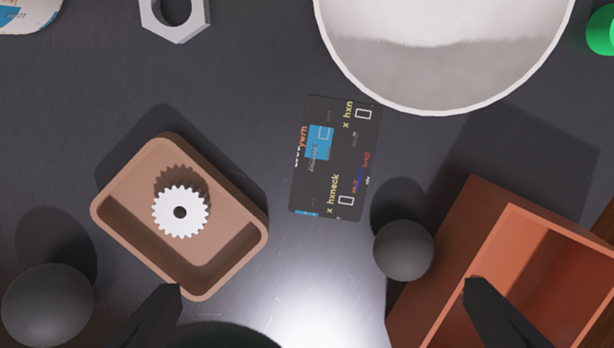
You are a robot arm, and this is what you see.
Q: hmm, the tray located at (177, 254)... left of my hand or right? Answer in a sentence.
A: In this image, the tray located at (177, 254) sits on the gripper's left.
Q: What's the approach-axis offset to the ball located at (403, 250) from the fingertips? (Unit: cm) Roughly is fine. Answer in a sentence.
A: Along the gripper's pointing direction, the ball located at (403, 250) lies ahead of the fingertips by 19 cm.
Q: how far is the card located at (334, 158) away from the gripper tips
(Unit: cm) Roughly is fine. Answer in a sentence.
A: Measured from the fingertips, the card located at (334, 158) is 23 cm away.
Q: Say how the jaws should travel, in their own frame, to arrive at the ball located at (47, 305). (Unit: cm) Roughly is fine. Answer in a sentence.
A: For the jaws to reach the ball located at (47, 305), they need to travel 17 cm left, 11 cm down and 17 cm forward.
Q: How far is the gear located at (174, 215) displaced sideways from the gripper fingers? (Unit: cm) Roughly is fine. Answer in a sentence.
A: Lining my fingers up with the gear located at (174, 215) takes a sideways move of 10 cm left.
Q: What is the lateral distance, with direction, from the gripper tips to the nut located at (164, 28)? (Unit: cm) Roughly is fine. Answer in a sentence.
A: The left-right offset of the nut located at (164, 28) with respect to the end effector is 9 cm left.
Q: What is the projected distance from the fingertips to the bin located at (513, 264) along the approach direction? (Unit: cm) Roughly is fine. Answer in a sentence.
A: Ignoring sideways offset, the bin located at (513, 264) is ahead of the fingertips along the gripper's axis by 23 cm.
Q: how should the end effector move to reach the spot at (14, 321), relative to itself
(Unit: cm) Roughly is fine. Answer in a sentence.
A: The move that takes the tool tip to the spot at (14, 321), in its own frame, is 19 cm left, 12 cm down and 16 cm forward.
